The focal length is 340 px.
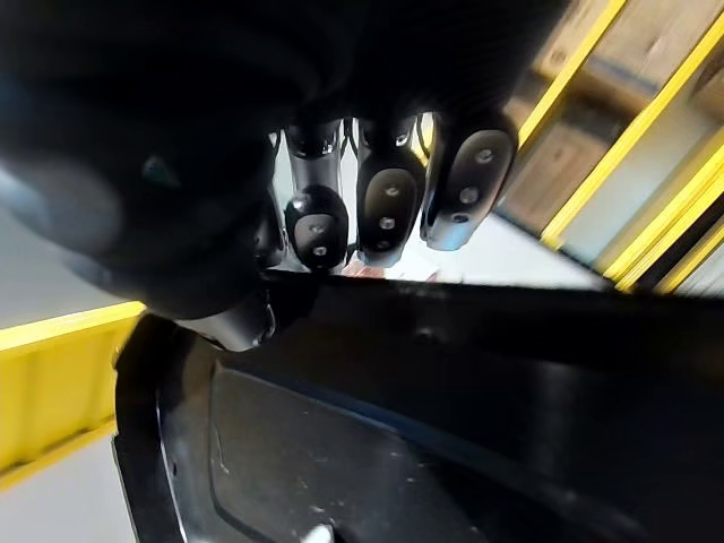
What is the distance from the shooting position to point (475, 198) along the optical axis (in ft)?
0.282

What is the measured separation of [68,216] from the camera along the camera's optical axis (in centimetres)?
5.0

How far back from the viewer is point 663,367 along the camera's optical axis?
0.070 metres

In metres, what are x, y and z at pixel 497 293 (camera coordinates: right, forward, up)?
(0.037, 0.088, -0.003)

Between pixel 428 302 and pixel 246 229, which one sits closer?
pixel 246 229

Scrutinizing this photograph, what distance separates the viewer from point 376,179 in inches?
3.48

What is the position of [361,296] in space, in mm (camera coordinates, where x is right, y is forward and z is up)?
(3, 104, -4)

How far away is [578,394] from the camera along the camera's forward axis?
74 mm

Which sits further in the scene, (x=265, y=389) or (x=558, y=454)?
(x=265, y=389)

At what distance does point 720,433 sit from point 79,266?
0.118m

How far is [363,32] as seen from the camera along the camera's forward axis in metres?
0.054

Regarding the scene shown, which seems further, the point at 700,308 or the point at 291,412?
the point at 291,412

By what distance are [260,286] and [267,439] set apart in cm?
5.9

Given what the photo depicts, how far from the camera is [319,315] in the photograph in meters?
0.108

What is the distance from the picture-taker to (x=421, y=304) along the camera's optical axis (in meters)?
0.098

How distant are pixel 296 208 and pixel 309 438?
6.7cm

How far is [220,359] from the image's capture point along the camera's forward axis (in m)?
0.116

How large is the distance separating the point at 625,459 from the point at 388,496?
2.22 inches

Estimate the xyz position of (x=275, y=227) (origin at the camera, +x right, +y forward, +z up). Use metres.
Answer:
(-0.020, 0.091, 0.015)

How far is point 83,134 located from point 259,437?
99 millimetres

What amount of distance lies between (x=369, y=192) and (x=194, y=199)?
4.8 centimetres
